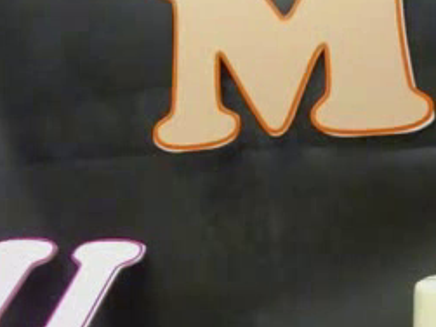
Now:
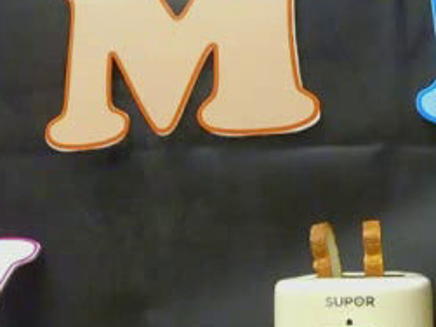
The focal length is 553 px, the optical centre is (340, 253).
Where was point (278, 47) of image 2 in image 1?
[389, 48]
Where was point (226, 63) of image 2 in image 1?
[337, 63]
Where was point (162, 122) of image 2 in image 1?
[274, 123]
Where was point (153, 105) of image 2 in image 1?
[264, 105]
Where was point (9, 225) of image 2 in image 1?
[112, 227]
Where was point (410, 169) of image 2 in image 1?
out of view
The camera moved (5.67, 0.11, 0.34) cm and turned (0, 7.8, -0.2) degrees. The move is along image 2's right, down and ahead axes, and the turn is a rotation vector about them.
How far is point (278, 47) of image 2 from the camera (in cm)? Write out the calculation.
Match in image 1: (389, 48)
Lens distortion: too large to triangulate
Depth ≈ 71.0 cm
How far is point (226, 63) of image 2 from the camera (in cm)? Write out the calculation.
Match in image 1: (337, 63)
Lens distortion: too large to triangulate
Depth ≈ 71.4 cm
